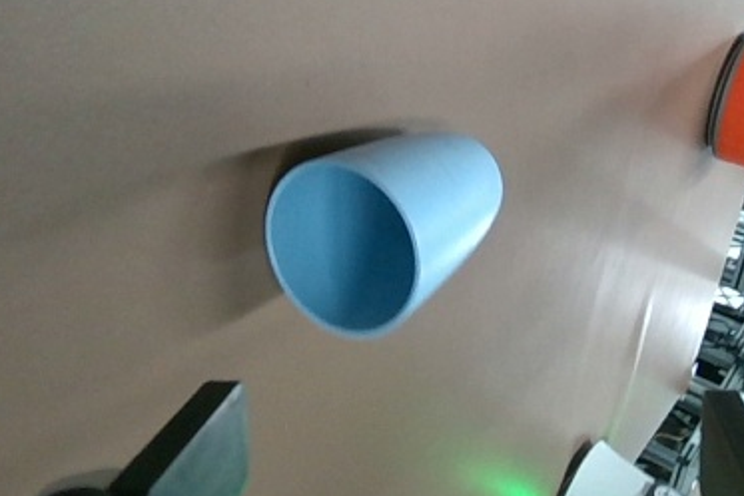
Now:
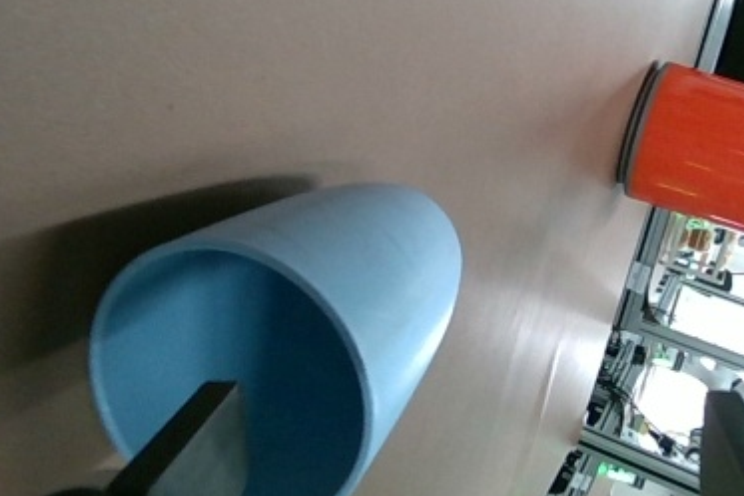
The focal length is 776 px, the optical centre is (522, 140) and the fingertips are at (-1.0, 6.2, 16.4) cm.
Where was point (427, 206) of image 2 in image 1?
[477, 149]
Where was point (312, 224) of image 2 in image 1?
[394, 156]
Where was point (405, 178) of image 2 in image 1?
[474, 133]
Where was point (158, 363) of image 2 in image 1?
[307, 238]
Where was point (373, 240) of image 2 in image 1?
[433, 169]
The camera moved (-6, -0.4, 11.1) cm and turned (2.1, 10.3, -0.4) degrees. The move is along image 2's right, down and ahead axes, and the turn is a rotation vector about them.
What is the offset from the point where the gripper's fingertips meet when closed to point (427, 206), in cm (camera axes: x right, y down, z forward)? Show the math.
Match in image 1: (477, 149)
Lens distortion: small
With the camera's turn undone = (477, 149) rotated by (-2.1, -10.3, 0.4) degrees = (334, 177)
Parallax in x = 334 − 427 = -93 px
Pixels from centre = 334 − 522 = -188 px
Depth = (focal length × move right − pixels from centre × move ahead) / parallax = (776 × (-6) − (-188) × 11.1) / (-93) = (-4656 − (-2086.8)) / (-93) = -2569.2 / (-93) = 27.6 cm
Right of the camera = (x − centre x) × depth / focal length = (427 − 522) × 27.6 / 776 = -3.4 cm
Down from the camera = (y − centre y) × depth / focal length = (206 − 140) × 27.6 / 776 = 2.3 cm
From the fingertips = (right, down, depth) − fingertips = (-3.4, 2.3, 27.6) − (-1.0, 6.2, 16.4) = (-2.4, -3.9, 11.2) cm
Between the fingers? no
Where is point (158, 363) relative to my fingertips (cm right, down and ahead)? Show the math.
Match in image 1: (307, 238)
Lens distortion: small
With the camera's turn undone = (307, 238) rotated by (-2.1, -10.3, 0.4) degrees = (145, 273)
Parallax in y = 273 − 363 = -90 px
Pixels from centre = 273 − 140 = 133 px
Depth = (focal length × move down − pixels from centre × move ahead) / parallax = (776 × (-0.4) − 133 × 11.1) / (-90) = (-310.4 − 1476.3) / (-90) = -1786.7 / (-90) = 19.9 cm
Right of the camera = (x − centre x) × depth / focal length = (158 − 522) × 19.9 / 776 = -9.3 cm
Down from the camera = (y − centre y) × depth / focal length = (363 − 140) × 19.9 / 776 = 5.7 cm
From the fingertips = (right, down, depth) − fingertips = (-9.3, 5.7, 19.9) − (-1.0, 6.2, 16.4) = (-8.3, -0.5, 3.5) cm
Between the fingers? no
